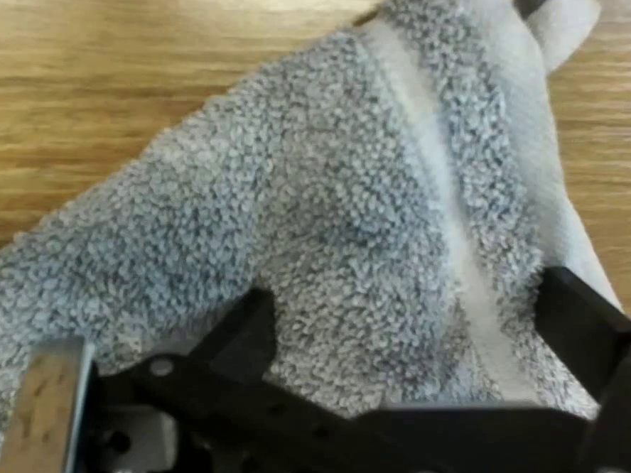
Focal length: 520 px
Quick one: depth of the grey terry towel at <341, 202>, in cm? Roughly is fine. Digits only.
13
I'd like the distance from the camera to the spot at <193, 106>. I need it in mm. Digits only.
138
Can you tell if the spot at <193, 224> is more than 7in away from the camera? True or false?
false
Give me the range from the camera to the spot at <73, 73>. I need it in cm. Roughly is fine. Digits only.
13
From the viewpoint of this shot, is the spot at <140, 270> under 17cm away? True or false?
true
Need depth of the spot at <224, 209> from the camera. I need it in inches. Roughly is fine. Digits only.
5
